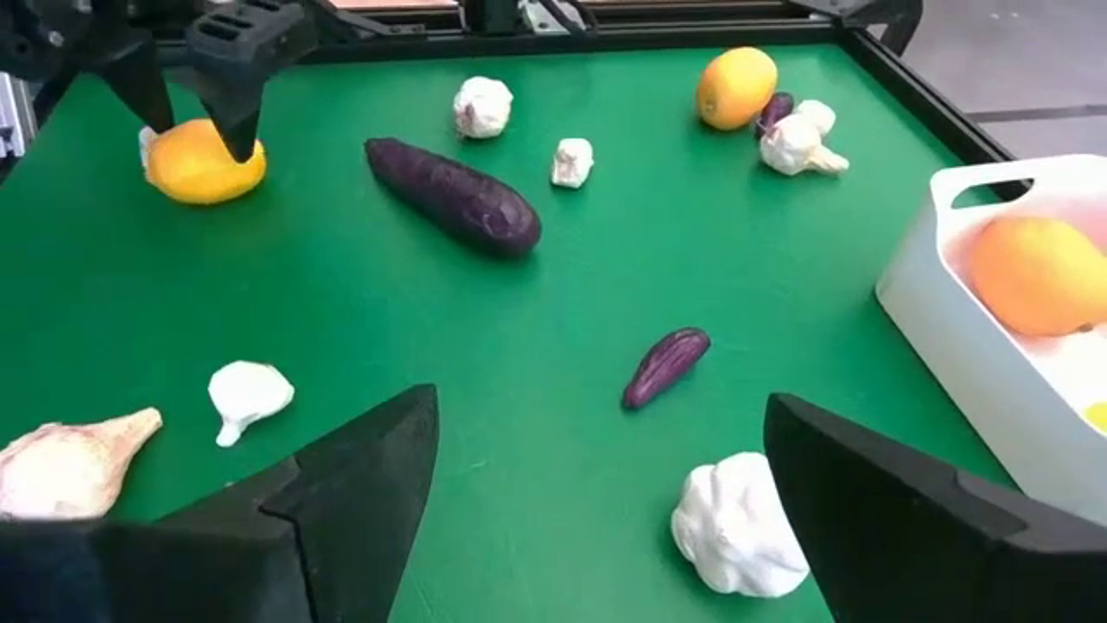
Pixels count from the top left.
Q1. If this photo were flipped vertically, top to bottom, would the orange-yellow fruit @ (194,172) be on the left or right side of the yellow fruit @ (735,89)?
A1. left

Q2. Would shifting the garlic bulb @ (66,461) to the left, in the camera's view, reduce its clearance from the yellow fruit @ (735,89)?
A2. no

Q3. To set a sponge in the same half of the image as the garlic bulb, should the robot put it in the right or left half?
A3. left

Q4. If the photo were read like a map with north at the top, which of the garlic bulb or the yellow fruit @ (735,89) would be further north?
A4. the yellow fruit

